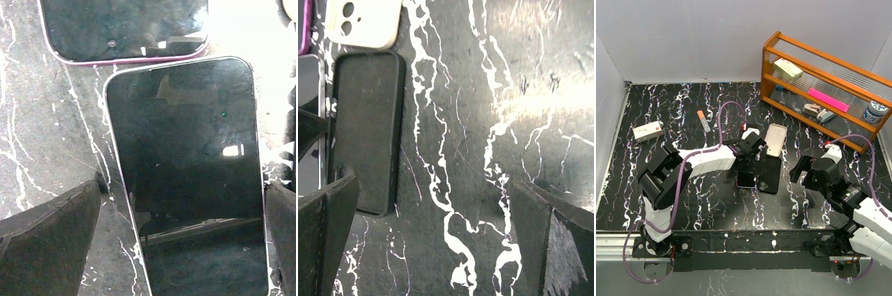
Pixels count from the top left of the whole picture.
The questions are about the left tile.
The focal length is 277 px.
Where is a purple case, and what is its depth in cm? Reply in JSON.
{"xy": [124, 28], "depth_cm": 11.6}
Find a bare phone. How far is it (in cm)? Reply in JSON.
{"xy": [189, 178], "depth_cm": 14.2}
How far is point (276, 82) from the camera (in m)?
0.132
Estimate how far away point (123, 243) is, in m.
0.162
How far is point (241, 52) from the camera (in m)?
0.127
